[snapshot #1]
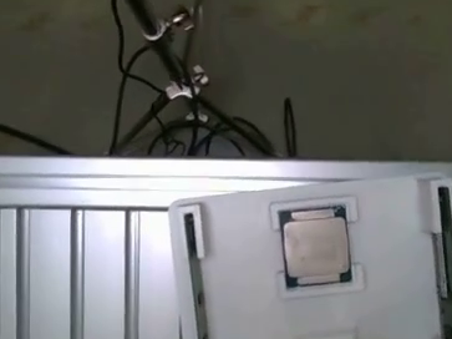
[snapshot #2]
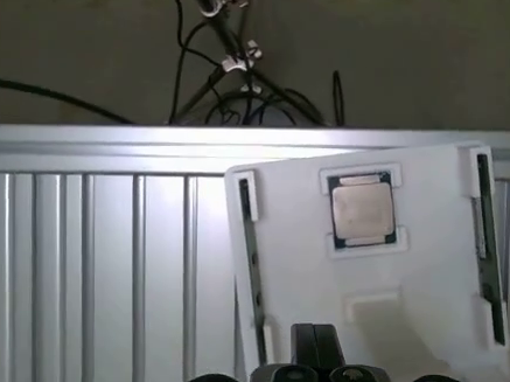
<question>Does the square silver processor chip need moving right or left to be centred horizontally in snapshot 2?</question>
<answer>left</answer>
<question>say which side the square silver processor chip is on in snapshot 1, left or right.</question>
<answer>right</answer>
